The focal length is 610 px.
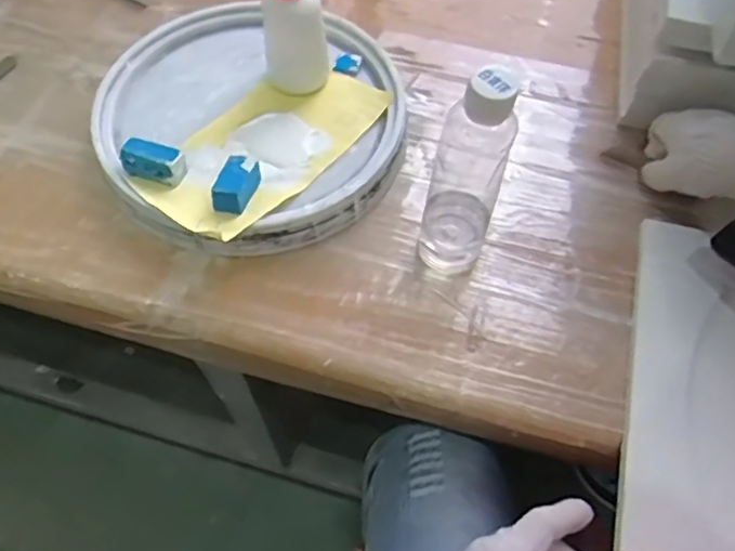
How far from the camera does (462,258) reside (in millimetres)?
536

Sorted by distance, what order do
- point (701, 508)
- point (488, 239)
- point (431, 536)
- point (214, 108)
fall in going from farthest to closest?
point (214, 108), point (488, 239), point (431, 536), point (701, 508)

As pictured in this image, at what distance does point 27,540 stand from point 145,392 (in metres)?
0.403

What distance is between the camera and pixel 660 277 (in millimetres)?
524

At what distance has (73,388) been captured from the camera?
40.12 inches

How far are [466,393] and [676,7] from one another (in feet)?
1.336

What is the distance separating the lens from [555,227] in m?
0.566

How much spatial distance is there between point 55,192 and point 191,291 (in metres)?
0.175

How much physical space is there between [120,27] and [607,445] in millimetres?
652

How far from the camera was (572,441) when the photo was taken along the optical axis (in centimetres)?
47.2

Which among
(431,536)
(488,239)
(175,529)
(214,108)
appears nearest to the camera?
(431,536)

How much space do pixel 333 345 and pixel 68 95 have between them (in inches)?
15.50

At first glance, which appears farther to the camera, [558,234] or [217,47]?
[217,47]

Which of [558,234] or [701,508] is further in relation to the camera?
[558,234]

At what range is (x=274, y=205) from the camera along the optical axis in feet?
1.734

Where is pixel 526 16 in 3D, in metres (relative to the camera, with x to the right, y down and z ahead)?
(0.180, -0.292, 0.706)

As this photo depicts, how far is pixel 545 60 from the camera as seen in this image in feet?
2.175

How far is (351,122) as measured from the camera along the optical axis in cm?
58.9

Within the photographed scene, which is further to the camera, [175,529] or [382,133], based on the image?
[175,529]

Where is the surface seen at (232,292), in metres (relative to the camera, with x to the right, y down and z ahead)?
(-0.116, 0.015, 0.519)

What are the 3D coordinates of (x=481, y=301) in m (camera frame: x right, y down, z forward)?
(0.096, 0.022, 0.523)

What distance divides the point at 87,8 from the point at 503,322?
0.585 m

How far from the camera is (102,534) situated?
3.641 ft
